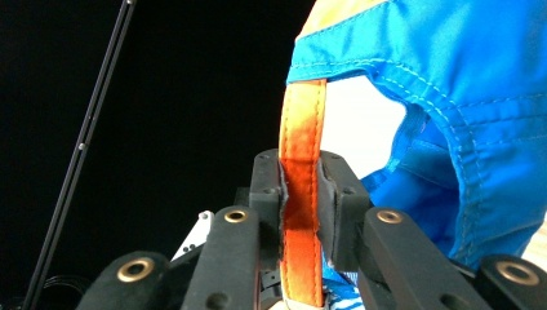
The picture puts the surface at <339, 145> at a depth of 18.5 in.
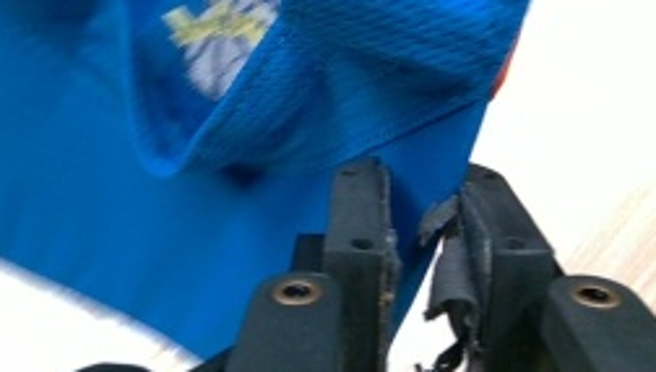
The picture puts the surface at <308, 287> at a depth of 2.8 in.
